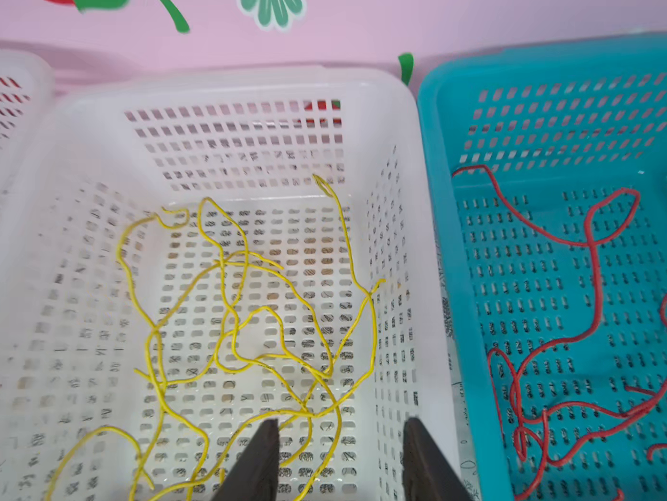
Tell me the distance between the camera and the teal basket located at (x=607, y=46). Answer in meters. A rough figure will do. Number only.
0.22
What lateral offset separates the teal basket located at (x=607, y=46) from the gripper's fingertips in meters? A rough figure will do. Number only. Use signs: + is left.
-0.19
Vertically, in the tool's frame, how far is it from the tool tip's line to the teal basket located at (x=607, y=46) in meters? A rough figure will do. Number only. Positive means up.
+0.11
